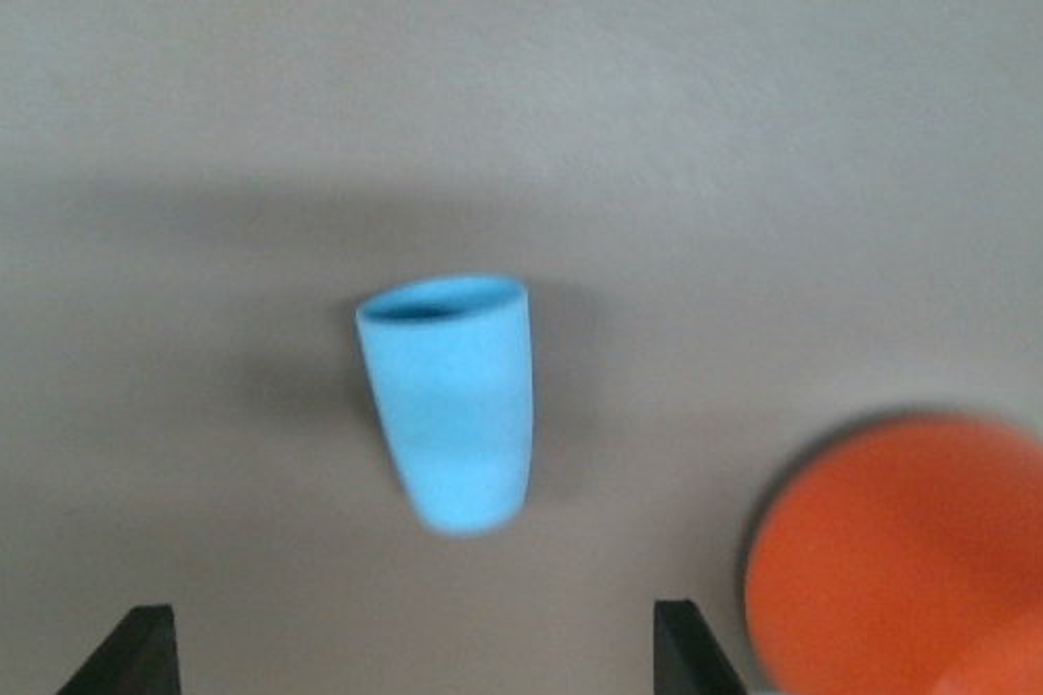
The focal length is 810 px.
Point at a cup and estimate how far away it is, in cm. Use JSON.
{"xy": [449, 402], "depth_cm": 34.0}
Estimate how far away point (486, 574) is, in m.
0.415
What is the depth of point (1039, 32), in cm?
34.9
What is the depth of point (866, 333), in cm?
38.1
